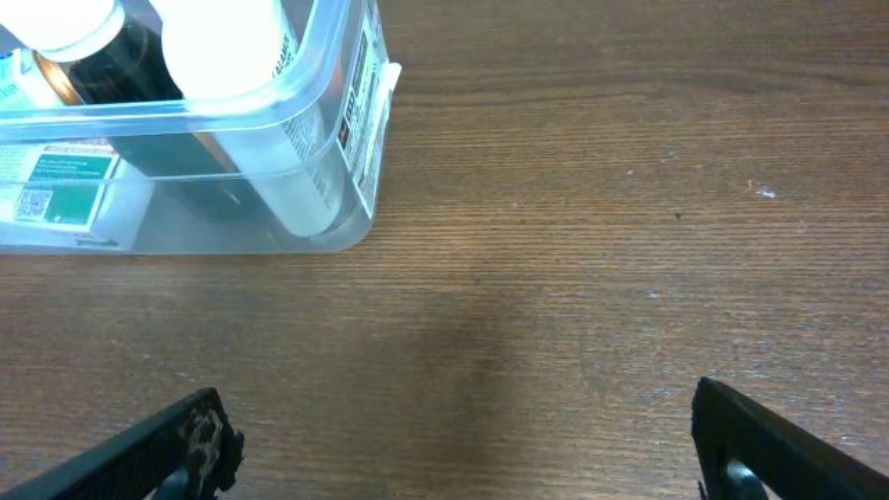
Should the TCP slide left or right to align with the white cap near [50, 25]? left
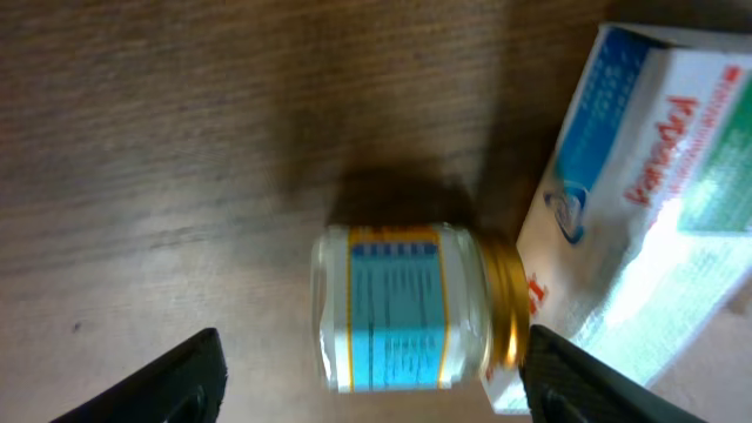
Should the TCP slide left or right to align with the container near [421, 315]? right
